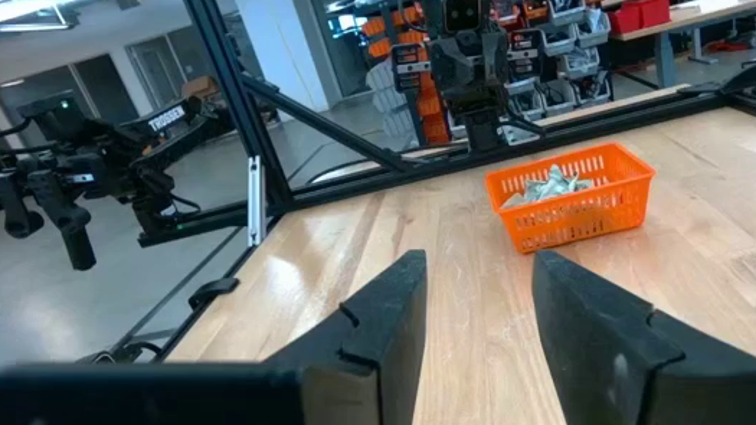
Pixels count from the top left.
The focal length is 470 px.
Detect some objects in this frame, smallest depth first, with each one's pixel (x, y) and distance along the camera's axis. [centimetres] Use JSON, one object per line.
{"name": "orange plastic basket", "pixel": [618, 200], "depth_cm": 43.2}
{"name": "gray storage bin", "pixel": [585, 39], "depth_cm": 207.3}
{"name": "gray storage bin", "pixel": [579, 64], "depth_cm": 215.6}

